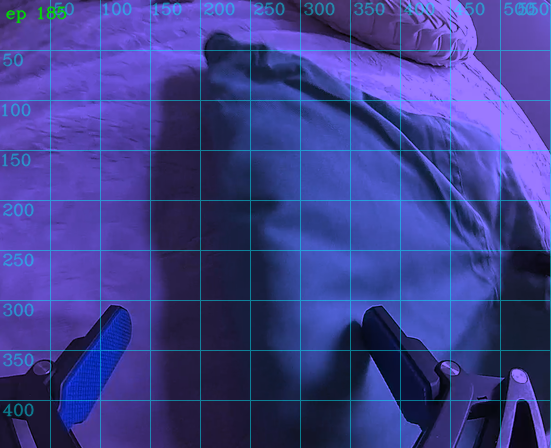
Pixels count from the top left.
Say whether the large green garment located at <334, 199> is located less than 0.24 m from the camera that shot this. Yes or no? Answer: Yes
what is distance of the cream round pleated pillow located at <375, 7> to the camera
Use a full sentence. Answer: From where the picture was taken, the cream round pleated pillow located at <375, 7> is about 0.297 m away.
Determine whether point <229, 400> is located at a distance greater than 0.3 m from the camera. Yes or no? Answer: No
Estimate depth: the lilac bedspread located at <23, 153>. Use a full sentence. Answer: The estimated depth of the lilac bedspread located at <23, 153> from the camera is 0.176 m.
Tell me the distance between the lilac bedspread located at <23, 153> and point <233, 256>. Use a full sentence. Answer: Point <233, 256> lies at a distance from the lilac bedspread located at <23, 153> of about 0.226 m.
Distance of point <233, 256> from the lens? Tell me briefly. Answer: The range from the camera to point <233, 256> is 0.138 m.
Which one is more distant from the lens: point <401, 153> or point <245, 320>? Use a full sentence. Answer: Ranking point <401, 153> and point <245, 320> by depth, the farther comes out as point <401, 153>.
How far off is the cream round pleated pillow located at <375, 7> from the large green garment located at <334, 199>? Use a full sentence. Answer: The Euclidean distance from the large green garment located at <334, 199> to the cream round pleated pillow located at <375, 7> measures 0.353 m.
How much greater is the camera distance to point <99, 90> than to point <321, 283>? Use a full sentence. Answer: Subtracting the depth of point <321, 283> from that of point <99, 90> gives 0.101 m.
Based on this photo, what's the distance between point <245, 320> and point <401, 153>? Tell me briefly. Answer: distance from point <245, 320> to point <401, 153> is roughly 0.136 m
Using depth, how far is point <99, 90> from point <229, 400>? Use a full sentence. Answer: A straight line from point <99, 90> to point <229, 400> would be 0.295 m long.
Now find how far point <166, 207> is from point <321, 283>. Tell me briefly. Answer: The distance from point <321, 283> to point <166, 207> is 0.114 m.
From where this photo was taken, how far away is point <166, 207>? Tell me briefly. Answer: Point <166, 207> lies at roughly 0.177 m from the camera.
